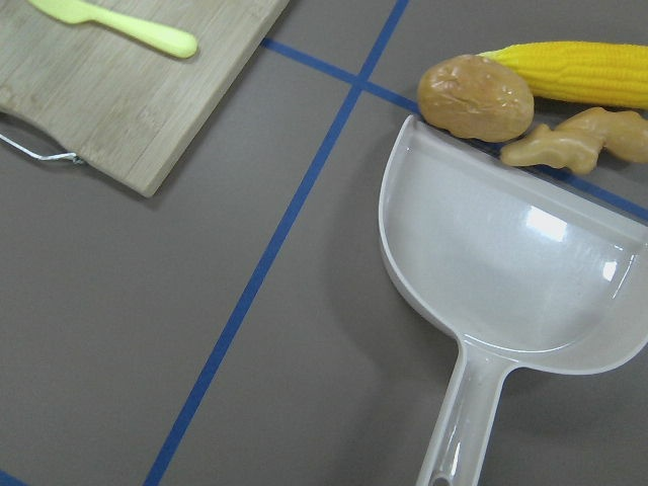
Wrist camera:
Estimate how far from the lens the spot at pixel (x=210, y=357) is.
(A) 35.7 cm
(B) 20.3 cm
A

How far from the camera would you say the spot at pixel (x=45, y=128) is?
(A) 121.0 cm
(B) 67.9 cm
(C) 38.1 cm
C

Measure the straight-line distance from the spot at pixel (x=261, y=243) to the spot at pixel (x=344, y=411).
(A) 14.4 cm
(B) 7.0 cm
A

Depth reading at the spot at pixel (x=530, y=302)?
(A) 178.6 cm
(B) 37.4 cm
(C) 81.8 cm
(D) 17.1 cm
B

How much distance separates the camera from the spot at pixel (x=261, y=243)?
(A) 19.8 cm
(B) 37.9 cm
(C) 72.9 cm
B

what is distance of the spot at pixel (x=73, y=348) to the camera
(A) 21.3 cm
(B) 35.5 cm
B

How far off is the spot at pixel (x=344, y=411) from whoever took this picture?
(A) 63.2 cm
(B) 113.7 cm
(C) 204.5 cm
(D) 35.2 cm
D

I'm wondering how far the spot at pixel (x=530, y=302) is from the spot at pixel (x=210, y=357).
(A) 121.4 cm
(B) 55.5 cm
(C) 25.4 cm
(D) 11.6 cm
C

